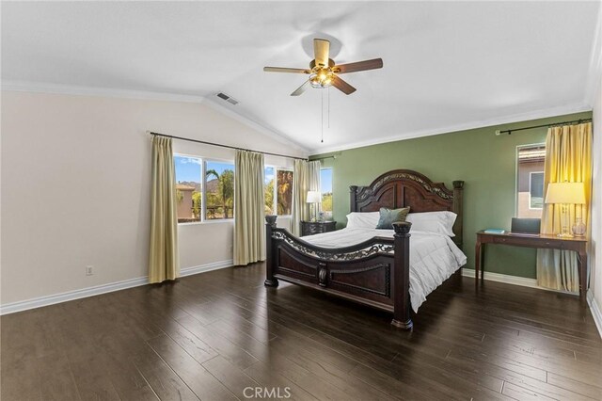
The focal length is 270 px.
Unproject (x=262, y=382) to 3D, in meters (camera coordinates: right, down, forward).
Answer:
(-0.26, 1.26, 1.86)

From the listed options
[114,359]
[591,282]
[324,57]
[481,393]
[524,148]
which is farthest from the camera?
[524,148]

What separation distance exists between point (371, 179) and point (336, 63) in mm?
2751

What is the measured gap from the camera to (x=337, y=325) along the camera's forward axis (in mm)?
2686

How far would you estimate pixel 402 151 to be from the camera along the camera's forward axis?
5141mm

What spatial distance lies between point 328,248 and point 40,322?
3180 mm

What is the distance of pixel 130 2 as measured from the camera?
221 centimetres

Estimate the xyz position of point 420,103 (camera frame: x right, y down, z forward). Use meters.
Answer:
(1.77, -1.44, 3.97)

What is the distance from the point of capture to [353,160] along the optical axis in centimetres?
588

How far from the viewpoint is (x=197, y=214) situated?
4.80 m

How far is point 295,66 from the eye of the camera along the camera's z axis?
3.48 m

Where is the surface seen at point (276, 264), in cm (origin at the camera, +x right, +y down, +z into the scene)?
(-36, 93, 388)

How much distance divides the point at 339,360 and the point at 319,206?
445cm

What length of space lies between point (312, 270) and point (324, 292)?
30 centimetres

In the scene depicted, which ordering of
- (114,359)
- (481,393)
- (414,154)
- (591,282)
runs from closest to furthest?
1. (481,393)
2. (114,359)
3. (591,282)
4. (414,154)

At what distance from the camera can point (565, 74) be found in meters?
2.97

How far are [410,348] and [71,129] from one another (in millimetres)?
4643

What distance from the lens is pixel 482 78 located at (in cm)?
321

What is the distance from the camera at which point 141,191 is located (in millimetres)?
4070

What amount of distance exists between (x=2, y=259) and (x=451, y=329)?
4922 mm

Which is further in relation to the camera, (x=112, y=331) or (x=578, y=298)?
(x=578, y=298)

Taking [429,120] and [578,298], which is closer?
[578,298]

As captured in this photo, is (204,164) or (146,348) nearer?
(146,348)
